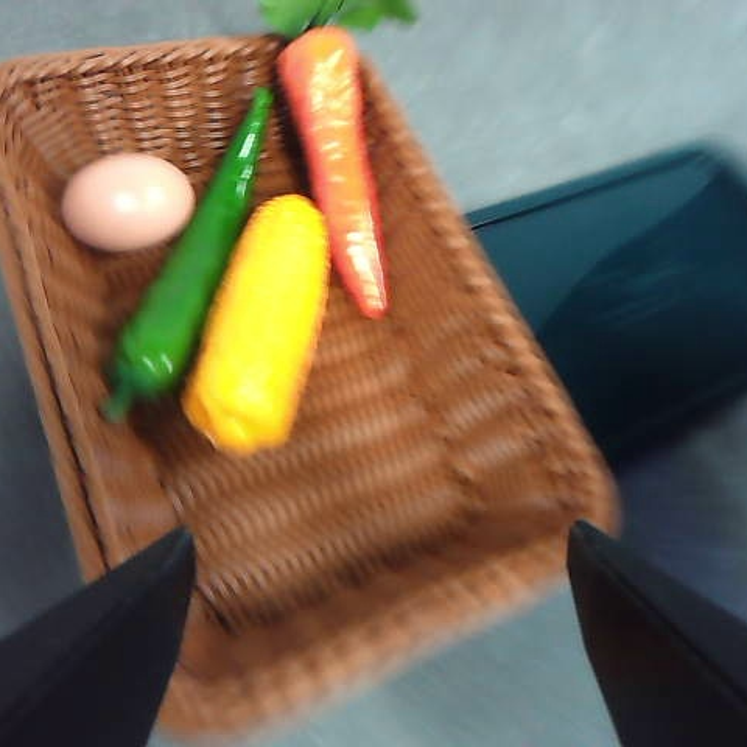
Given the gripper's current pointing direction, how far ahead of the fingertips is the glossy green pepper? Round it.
~21 cm.
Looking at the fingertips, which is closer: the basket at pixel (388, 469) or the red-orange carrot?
The basket.
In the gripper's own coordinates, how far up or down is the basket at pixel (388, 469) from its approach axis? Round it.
Down: 9 cm.
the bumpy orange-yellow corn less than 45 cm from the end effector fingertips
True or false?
True.
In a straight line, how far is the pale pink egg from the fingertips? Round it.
~26 cm.
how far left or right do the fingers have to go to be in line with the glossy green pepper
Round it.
Left: 9 cm.
